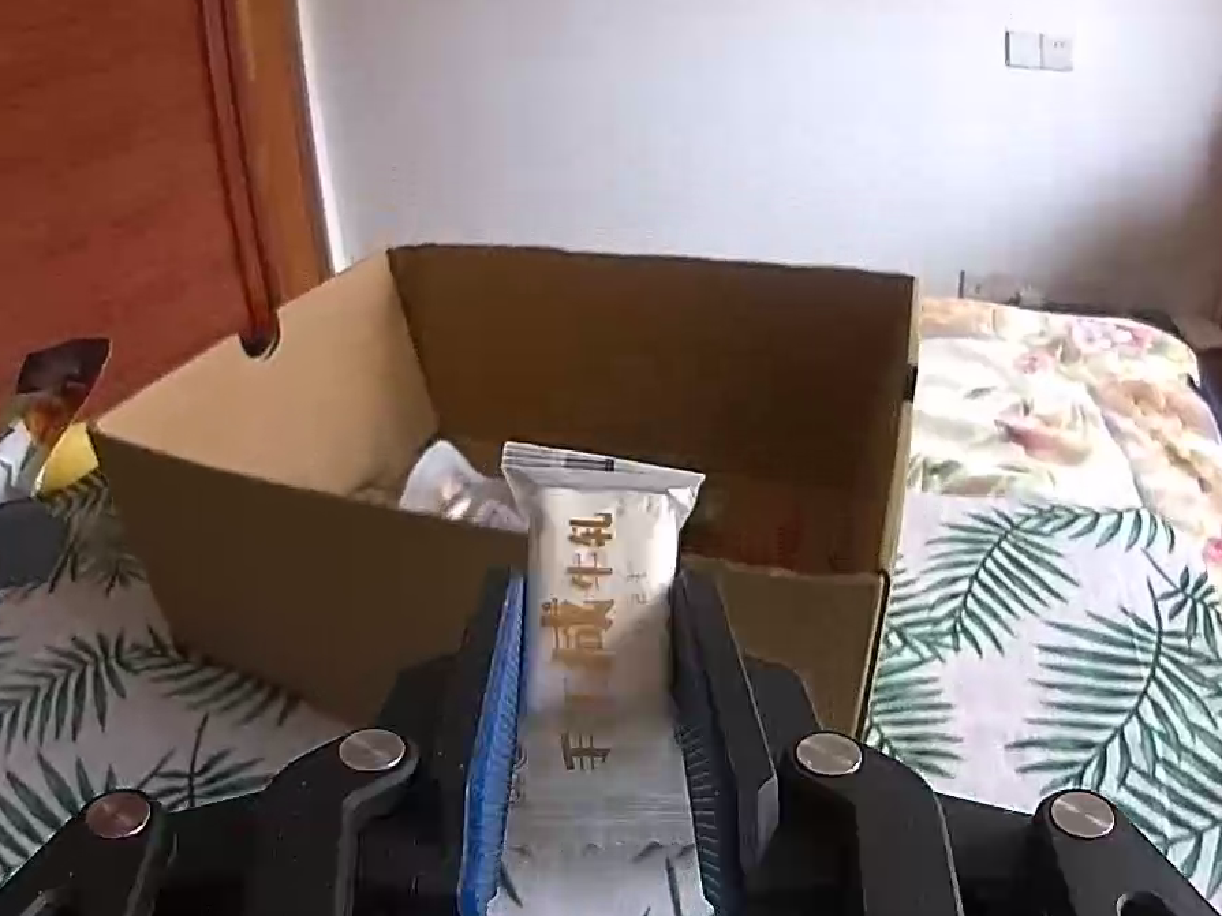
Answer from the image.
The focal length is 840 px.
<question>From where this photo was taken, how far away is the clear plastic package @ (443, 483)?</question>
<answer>The clear plastic package @ (443, 483) appears at a camera distance of 16.3 inches.</answer>
